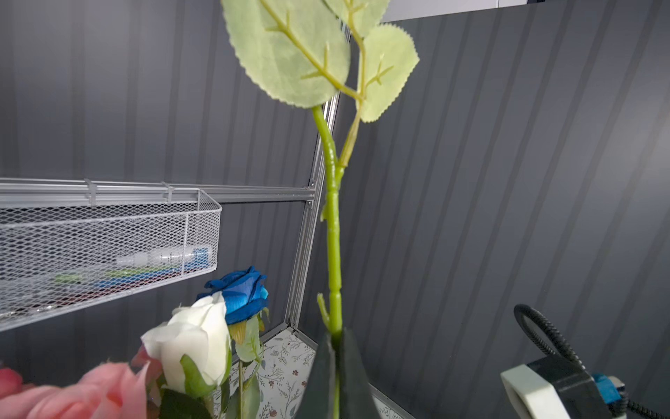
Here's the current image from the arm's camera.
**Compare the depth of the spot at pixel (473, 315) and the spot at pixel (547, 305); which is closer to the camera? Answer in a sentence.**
The spot at pixel (547, 305) is nearer the lens.

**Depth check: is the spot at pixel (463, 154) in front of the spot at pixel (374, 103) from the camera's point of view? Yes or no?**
no

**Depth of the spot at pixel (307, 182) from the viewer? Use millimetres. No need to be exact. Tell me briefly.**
About 767mm.

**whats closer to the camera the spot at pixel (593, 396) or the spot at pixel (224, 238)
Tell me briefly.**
Should be the spot at pixel (593, 396).

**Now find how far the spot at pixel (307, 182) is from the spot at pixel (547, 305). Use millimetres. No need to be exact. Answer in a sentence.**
It's about 659mm.

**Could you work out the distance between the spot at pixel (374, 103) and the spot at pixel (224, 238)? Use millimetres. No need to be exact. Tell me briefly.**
Roughly 564mm in a straight line.

